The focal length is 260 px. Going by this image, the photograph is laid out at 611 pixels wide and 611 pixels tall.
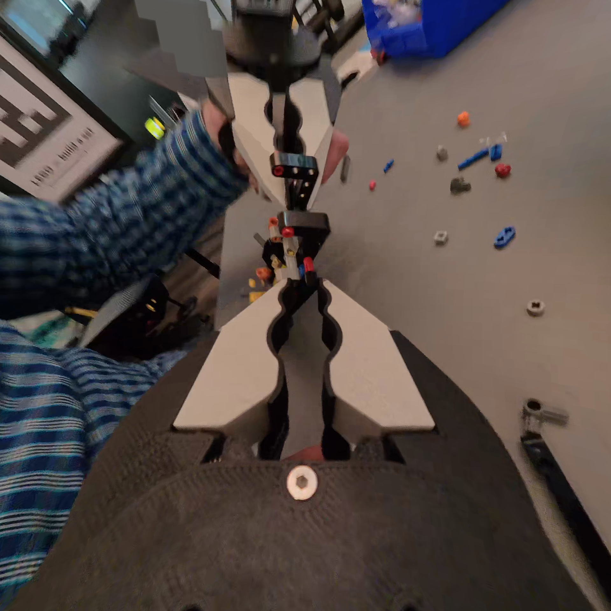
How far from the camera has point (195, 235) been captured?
34.0cm

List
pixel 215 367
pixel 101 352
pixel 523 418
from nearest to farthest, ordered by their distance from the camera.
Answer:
pixel 215 367
pixel 523 418
pixel 101 352

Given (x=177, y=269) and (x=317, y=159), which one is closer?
(x=317, y=159)

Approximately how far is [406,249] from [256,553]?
0.22 m

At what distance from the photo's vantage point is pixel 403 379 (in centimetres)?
7.6

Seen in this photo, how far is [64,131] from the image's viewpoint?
0.50m

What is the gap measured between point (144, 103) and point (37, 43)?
5.913ft

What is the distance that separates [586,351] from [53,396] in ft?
1.12

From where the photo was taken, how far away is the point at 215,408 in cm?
6.7

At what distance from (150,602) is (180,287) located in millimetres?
2972

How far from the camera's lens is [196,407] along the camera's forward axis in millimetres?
67

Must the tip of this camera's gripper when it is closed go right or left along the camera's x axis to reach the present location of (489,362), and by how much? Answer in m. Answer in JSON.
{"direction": "right", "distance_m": 0.102}

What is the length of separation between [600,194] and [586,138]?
5.6cm

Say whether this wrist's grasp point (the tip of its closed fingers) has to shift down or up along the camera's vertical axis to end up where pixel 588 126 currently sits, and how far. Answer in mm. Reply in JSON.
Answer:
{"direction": "up", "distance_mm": 111}

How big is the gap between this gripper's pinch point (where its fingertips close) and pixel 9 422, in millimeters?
220

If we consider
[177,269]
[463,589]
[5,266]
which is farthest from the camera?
[177,269]

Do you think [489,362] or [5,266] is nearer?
[489,362]

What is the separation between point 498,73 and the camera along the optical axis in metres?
0.27

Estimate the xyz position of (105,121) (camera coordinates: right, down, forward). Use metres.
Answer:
(-0.422, -0.390, 0.542)

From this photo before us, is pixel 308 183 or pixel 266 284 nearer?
pixel 308 183

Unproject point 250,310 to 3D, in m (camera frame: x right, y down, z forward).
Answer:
(-0.022, 0.002, 0.104)

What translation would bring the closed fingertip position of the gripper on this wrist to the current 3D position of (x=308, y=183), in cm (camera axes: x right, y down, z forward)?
(0.1, -4.7, -2.4)

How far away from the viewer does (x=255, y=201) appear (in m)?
0.52

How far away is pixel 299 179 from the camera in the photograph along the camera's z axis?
0.414 feet

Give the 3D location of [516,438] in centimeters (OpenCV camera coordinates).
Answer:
(10.0, 6.3, 12.2)

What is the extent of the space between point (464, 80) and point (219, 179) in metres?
0.31

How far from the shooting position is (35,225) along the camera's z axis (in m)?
0.28
